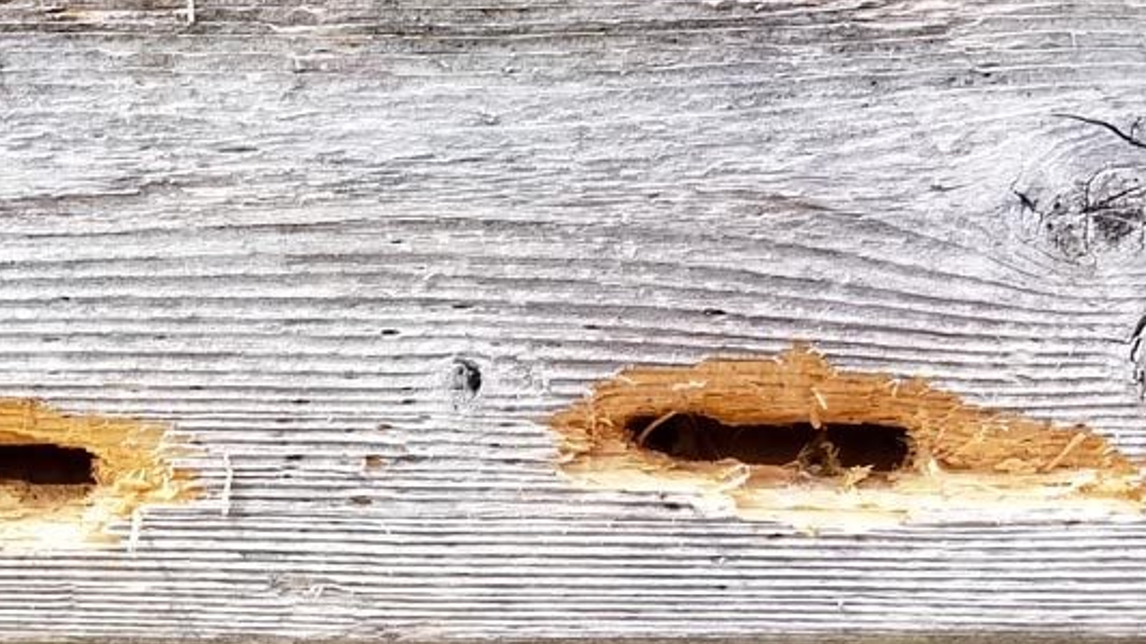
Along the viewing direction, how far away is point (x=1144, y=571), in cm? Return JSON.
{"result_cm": 25.4}
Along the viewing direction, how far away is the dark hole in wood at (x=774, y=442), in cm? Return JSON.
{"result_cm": 26.5}
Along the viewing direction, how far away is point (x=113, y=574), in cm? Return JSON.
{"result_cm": 25.5}
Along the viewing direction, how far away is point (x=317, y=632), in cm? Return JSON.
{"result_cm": 25.5}
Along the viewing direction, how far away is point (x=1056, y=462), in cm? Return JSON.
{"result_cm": 25.3}
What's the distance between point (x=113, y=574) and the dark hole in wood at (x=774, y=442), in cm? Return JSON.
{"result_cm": 8.1}
